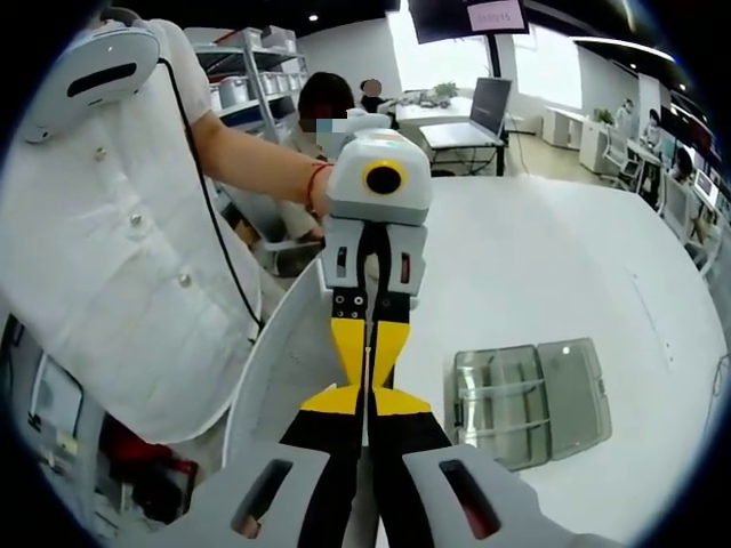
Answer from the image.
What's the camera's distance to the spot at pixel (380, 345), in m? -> In camera coordinates, the spot at pixel (380, 345) has a depth of 0.142 meters.
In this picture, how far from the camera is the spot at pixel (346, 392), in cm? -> The camera sees the spot at pixel (346, 392) at a depth of 10.1 centimeters.
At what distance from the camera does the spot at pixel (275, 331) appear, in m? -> The estimated depth of the spot at pixel (275, 331) from the camera is 0.242 meters.
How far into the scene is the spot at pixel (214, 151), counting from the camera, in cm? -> The estimated depth of the spot at pixel (214, 151) from the camera is 25.4 centimeters.
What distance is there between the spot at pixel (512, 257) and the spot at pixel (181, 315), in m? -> In the real scene, the spot at pixel (512, 257) and the spot at pixel (181, 315) are separated by 0.539 meters, point to point.
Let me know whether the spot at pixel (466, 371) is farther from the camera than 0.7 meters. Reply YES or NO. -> NO.
